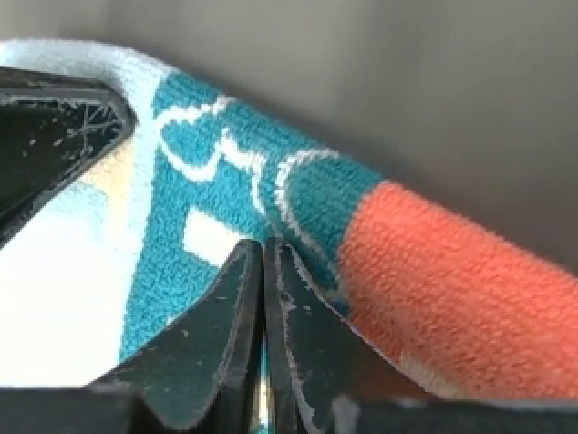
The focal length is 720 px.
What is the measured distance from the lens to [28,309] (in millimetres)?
218

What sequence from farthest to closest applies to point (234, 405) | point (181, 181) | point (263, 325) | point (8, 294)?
point (8, 294) > point (181, 181) > point (263, 325) > point (234, 405)

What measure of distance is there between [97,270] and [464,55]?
4.58 inches

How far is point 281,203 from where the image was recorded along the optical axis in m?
0.141

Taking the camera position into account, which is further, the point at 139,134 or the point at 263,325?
the point at 139,134

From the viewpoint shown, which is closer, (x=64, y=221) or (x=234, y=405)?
(x=234, y=405)

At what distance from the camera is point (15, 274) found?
21.9 cm

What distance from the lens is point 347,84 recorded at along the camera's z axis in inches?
5.43

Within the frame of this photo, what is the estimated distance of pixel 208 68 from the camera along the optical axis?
0.162 meters

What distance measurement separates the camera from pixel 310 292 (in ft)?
0.369

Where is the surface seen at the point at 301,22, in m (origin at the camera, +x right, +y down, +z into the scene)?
(0.003, -0.039, 0.142)

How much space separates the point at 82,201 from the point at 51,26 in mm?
53

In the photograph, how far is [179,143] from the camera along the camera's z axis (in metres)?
0.162

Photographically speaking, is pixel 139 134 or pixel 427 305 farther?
pixel 139 134

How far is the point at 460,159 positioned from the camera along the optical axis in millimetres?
125

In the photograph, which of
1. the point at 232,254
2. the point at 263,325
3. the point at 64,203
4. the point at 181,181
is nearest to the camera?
the point at 263,325

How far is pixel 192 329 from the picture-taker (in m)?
0.097

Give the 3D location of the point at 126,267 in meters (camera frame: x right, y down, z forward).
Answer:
(-0.042, 0.013, 0.184)

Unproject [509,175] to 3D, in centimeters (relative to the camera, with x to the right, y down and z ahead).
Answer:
(3.7, -0.7, 12.0)

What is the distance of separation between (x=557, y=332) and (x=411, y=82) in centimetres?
4.9

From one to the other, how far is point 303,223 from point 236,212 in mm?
20

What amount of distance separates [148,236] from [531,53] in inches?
4.04
